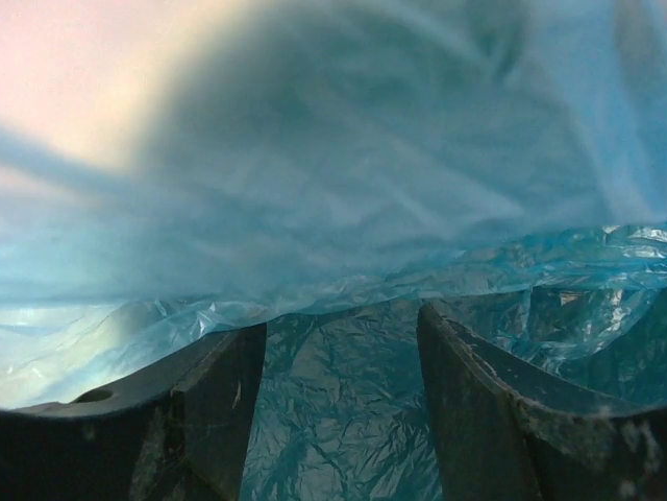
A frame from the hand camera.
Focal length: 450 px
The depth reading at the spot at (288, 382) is 170 mm.
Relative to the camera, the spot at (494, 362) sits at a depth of 90 mm.
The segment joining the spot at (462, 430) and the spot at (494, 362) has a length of 15 mm.
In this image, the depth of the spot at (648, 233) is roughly 153 mm.
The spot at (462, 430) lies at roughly 91 mm from the camera.
